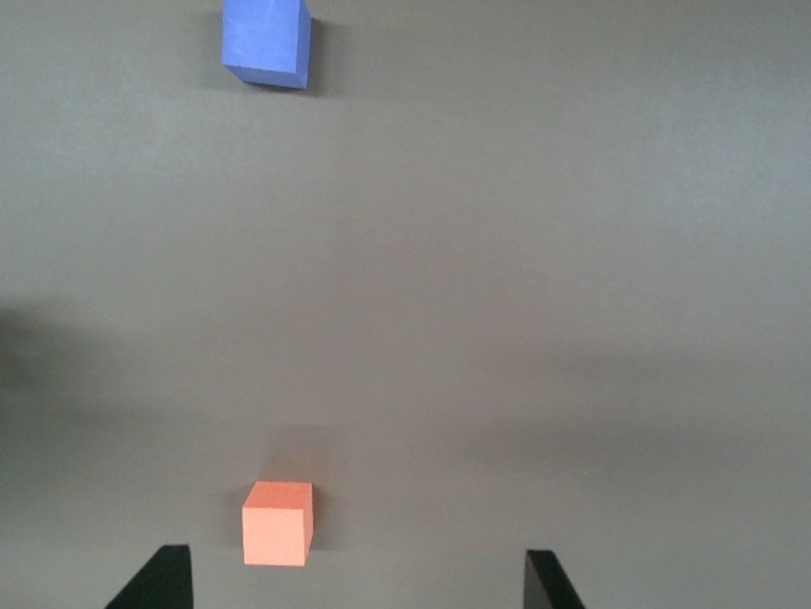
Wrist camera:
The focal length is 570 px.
Considering only the image's vertical axis, the way the blue block at <268, 32> lies from the orange block at <277, 508> is up.
Compared with the blue block at <268, 32>, the jaws are further to the right in the image.
The gripper lines up with the orange block at <277, 508> by moving to the left.
